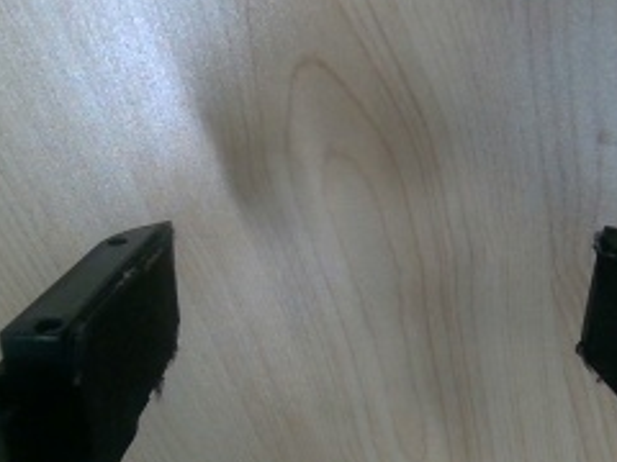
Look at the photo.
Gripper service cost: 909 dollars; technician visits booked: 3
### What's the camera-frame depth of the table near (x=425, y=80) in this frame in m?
0.122 m

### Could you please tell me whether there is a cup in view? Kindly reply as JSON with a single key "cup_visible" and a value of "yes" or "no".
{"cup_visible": "no"}

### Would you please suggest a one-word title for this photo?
Emptiness

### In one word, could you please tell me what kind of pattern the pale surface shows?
Woodgrain

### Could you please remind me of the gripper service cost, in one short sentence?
The gripper service cost is 909 dollars.

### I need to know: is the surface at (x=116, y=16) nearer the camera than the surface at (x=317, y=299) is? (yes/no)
Yes

